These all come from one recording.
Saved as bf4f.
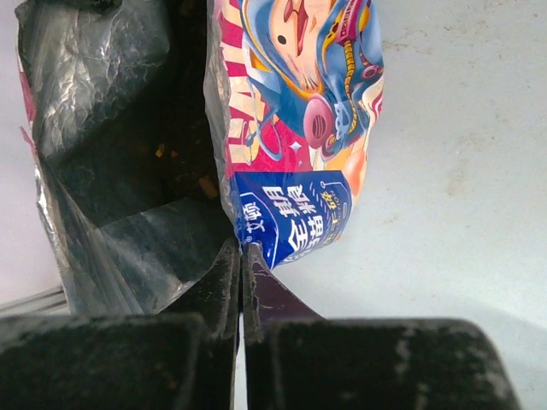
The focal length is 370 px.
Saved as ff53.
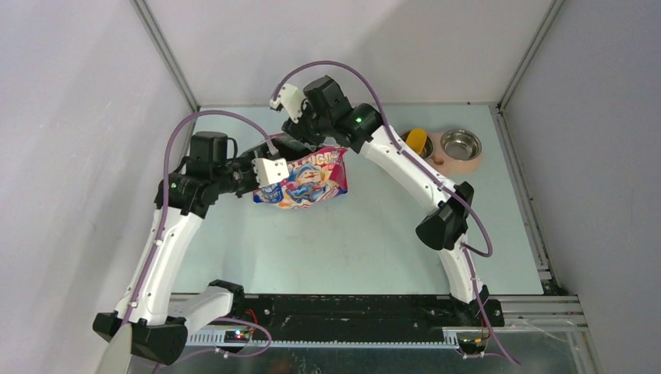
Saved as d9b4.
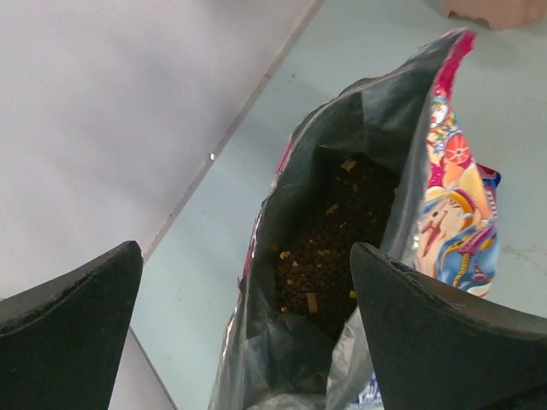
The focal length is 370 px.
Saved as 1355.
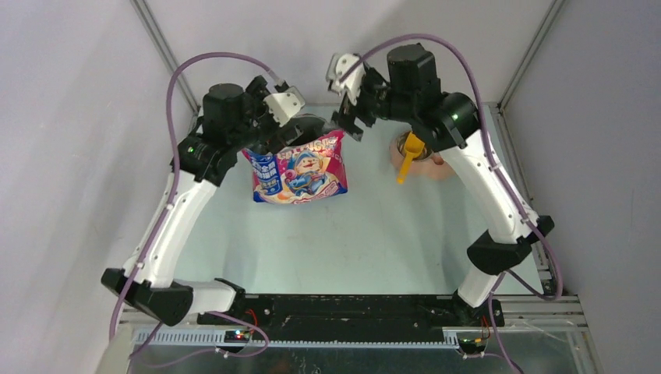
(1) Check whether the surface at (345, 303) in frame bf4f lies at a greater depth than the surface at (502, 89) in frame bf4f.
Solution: yes
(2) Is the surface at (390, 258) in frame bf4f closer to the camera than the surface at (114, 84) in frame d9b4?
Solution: yes
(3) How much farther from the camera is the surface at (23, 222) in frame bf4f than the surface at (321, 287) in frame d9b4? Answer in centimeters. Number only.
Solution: 19
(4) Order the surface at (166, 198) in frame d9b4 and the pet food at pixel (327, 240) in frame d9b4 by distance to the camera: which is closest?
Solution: pet food at pixel (327, 240) in frame d9b4
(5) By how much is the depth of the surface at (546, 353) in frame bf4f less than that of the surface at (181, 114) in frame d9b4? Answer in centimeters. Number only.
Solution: 26
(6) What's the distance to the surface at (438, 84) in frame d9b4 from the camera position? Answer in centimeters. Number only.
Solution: 21
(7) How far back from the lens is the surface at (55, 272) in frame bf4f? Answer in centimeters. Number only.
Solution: 66
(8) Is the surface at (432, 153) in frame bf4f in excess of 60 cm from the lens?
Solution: no
